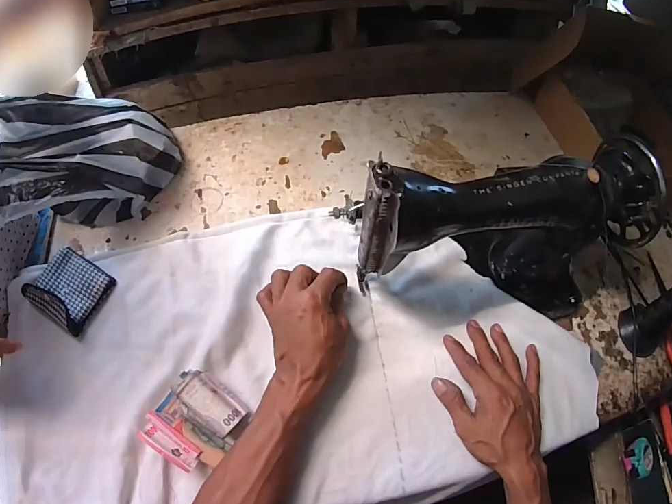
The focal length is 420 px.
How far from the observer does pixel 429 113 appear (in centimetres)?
66.6

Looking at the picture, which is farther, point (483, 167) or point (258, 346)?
point (483, 167)

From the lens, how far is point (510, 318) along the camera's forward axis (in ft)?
1.56

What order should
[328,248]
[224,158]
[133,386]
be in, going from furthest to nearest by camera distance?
[224,158], [328,248], [133,386]

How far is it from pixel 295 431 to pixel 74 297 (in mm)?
326

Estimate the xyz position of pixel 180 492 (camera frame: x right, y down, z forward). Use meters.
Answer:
(-0.156, 0.250, 0.363)

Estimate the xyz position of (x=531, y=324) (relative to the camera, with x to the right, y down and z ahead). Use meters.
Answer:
(0.241, 0.085, 0.470)

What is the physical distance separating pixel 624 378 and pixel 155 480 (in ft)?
1.91

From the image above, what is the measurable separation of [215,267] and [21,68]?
43.7cm

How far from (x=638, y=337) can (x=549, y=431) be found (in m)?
0.20

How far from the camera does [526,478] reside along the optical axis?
34.2 cm

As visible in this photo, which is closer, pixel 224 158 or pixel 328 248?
pixel 328 248

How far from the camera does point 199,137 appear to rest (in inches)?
24.57

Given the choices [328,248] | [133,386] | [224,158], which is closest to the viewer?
[133,386]

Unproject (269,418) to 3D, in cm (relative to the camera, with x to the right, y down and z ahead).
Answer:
(-6.1, 15.7, 37.1)

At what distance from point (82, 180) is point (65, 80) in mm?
185

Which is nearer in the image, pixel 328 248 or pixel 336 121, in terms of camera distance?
pixel 328 248

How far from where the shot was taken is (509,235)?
0.52 m

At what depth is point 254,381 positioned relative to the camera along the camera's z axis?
432 millimetres

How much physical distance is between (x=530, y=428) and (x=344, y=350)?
0.712 feet

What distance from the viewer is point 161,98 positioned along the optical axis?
69.6 cm

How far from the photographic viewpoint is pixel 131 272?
495 millimetres

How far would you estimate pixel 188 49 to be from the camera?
0.67m
